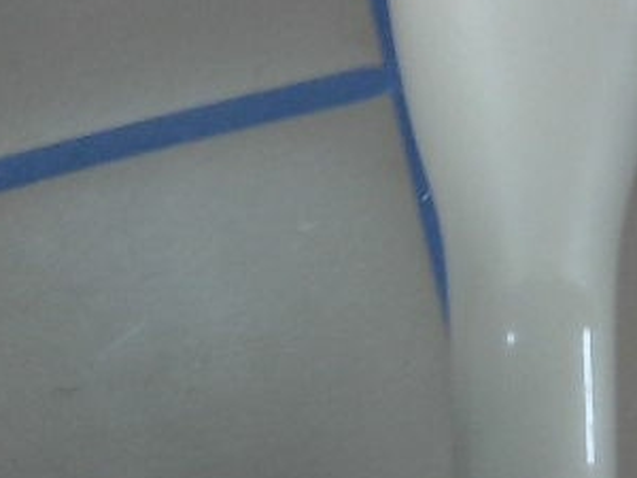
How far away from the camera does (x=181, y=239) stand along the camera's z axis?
0.320 meters

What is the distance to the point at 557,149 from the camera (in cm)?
11.3

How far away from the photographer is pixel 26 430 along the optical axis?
0.344 meters

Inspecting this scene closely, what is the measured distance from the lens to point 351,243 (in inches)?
12.42

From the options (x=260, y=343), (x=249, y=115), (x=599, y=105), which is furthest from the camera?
(x=260, y=343)

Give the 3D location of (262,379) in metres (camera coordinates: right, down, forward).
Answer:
(-0.018, 0.046, 0.331)

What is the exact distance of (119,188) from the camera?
1.043 feet

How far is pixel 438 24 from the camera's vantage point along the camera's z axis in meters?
0.113

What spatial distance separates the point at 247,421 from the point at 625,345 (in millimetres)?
128

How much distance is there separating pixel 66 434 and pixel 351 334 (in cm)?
10.1

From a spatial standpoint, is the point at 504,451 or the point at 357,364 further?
the point at 357,364

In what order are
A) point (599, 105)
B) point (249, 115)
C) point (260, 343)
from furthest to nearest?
point (260, 343), point (249, 115), point (599, 105)

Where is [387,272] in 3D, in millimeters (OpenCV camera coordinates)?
(22, 11, 317)

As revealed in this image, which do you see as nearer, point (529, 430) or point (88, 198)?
point (529, 430)

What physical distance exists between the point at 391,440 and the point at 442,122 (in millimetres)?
232

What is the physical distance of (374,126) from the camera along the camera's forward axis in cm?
30.4

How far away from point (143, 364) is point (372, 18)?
5.32 inches

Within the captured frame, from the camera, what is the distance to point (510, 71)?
11.0 cm

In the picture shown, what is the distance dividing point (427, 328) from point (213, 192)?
0.267 feet

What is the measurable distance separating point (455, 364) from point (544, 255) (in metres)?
0.020

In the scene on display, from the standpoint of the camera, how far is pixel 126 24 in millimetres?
303

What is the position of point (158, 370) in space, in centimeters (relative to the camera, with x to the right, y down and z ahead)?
(-5.1, 4.3, 33.4)

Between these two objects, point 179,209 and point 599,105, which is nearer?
point 599,105
